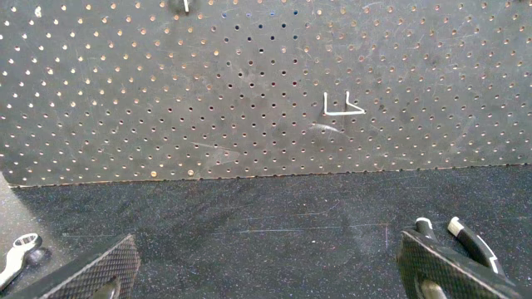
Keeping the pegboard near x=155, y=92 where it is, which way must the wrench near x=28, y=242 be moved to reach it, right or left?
right
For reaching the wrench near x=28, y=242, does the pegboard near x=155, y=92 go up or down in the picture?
down
